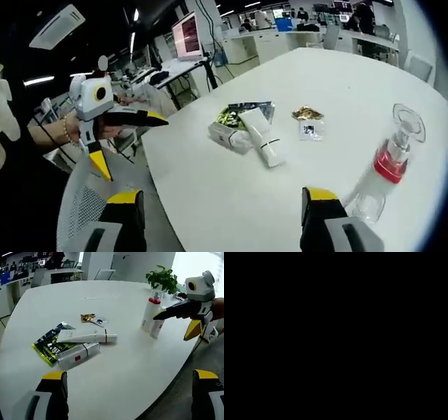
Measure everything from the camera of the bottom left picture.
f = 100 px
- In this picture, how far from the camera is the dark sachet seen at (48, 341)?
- 283 mm
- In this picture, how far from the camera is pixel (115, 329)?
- 387 mm
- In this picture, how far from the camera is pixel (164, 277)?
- 830 mm
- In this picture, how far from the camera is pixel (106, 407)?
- 175 mm
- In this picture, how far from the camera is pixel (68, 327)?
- 356 mm
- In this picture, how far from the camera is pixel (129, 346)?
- 323 mm
